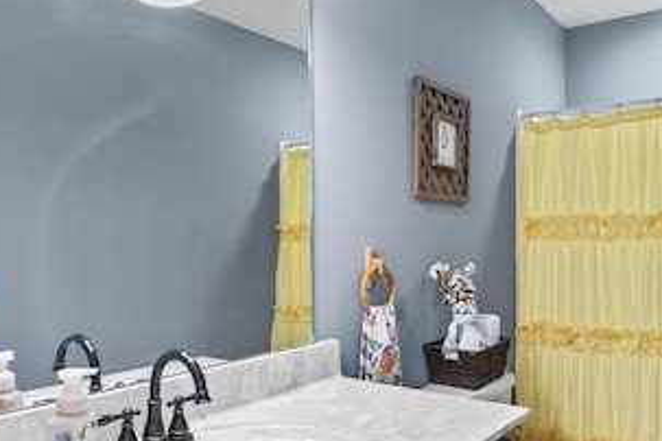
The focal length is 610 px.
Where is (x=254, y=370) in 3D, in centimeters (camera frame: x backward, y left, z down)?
(-147, 17, 36)

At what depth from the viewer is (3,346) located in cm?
109

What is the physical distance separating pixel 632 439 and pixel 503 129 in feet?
4.58

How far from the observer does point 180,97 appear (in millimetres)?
1379

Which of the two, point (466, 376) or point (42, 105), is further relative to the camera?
point (466, 376)

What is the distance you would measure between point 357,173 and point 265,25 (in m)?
0.51

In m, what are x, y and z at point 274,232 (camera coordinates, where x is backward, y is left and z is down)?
(-1.58, 0.14, 0.03)

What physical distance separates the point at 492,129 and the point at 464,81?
0.30m

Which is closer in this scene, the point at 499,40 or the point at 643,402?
the point at 643,402

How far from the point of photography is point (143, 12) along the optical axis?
132cm

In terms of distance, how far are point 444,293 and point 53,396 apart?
1384 mm

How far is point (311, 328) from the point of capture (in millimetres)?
1681

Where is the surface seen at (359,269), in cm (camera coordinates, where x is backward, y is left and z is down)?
(-186, -10, 15)

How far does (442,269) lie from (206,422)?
43.6 inches

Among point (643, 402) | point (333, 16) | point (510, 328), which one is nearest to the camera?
point (333, 16)

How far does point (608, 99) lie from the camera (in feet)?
10.8

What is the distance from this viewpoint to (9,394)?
1069mm

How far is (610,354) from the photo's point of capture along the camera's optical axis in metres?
2.24

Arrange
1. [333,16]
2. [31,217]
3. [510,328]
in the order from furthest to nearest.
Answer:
[510,328] > [333,16] > [31,217]

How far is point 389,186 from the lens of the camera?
1.99 metres

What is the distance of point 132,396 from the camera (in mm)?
1217

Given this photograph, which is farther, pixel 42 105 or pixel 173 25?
pixel 173 25

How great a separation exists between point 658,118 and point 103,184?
1949 millimetres
